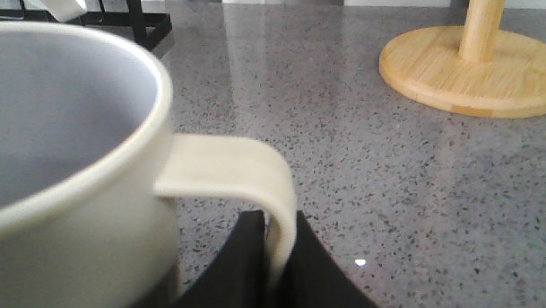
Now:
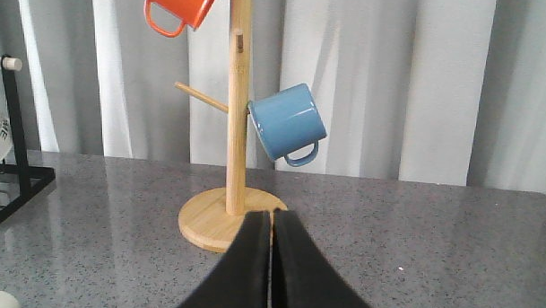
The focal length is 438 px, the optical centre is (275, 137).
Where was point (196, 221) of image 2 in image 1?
[421, 71]
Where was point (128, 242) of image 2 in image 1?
[320, 104]
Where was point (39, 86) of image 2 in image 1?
out of view
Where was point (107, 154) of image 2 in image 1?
[228, 2]
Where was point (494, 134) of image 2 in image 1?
out of view
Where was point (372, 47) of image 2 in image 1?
out of view
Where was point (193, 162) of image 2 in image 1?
[350, 4]
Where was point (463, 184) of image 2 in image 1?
out of view
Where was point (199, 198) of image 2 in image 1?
[403, 42]
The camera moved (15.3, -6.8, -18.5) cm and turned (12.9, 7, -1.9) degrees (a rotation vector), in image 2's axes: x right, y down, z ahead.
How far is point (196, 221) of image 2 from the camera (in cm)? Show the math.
Match in image 1: (421, 71)
Lens distortion: small
Corrected for the turn = (421, 71) rotated by (-12.9, -7, 1.9) degrees = (363, 175)
Parallax in x = 363 - 196 = 167 px
Pixels from centre = 363 - 275 = 88 px
Depth = (focal length * move right - pixels from centre * move ahead) / parallax = (438 * 15.3 - 88 * (-18.5)) / 167 = (6701.4 - (-1628)) / 167 = 8329.4 / 167 = 49.9 cm
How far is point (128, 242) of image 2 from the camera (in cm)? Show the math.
Match in image 1: (320, 104)
Lens distortion: small
Corrected for the turn = (320, 104) rotated by (-12.9, -7, 1.9) degrees = (266, 204)
Parallax in x = 266 - 128 = 138 px
Pixels from centre = 266 - 275 = -9 px
Depth = (focal length * move right - pixels from centre * move ahead) / parallax = (438 * 15.3 - (-9) * (-18.5)) / 138 = (6701.4 - 166.5) / 138 = 6534.9 / 138 = 47.4 cm
